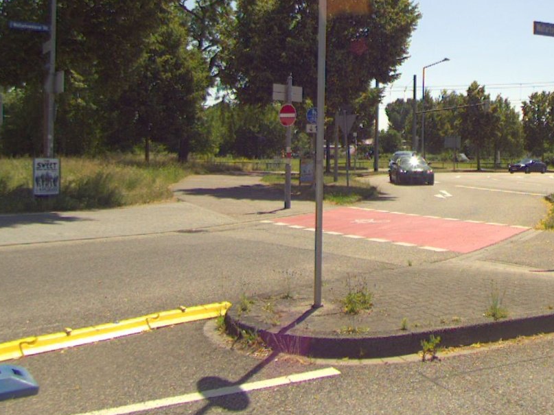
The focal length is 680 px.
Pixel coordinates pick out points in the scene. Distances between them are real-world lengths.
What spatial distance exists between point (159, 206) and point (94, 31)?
6.72m

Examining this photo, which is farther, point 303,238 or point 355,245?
point 303,238

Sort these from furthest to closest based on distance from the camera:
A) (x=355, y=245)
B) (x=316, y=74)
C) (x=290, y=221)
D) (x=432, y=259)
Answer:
(x=316, y=74)
(x=290, y=221)
(x=355, y=245)
(x=432, y=259)

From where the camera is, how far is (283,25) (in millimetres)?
25508

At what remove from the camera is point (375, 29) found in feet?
85.8

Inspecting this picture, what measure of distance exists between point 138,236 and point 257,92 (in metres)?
16.7

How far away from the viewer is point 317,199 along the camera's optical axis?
20013 mm

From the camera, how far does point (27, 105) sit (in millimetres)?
40955

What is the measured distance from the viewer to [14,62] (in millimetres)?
19420

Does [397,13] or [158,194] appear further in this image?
[397,13]

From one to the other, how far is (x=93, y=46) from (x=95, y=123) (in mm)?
22725

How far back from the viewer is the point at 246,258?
903 cm

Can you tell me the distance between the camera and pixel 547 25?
10.1m

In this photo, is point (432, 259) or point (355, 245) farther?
point (355, 245)

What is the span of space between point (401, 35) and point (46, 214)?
16843 millimetres

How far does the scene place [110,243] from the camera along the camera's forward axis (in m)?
10.6

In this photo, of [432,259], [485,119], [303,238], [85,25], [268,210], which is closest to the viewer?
[432,259]

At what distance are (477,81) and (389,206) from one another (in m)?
58.3

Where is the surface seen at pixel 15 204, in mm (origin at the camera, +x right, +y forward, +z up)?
(-6145, 16719, 112)

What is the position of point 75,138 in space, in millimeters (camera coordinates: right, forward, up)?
(-11666, 40541, 3932)

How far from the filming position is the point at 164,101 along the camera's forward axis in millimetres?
38268

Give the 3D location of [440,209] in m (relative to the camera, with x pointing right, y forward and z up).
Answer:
(4.09, 16.66, -0.06)

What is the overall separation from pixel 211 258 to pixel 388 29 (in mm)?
18973
